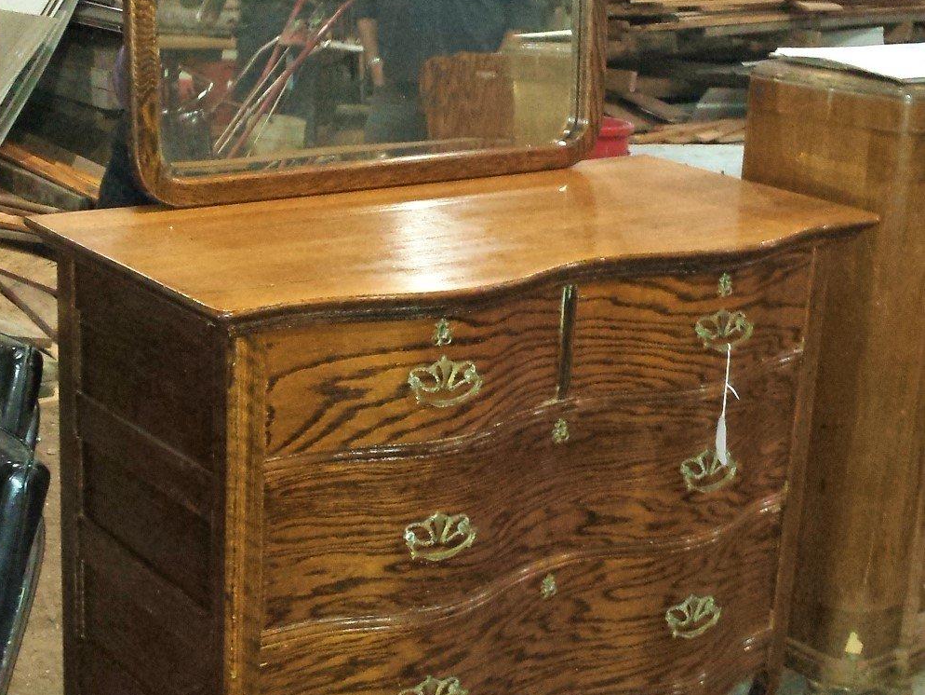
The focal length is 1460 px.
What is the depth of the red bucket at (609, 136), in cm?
330.9
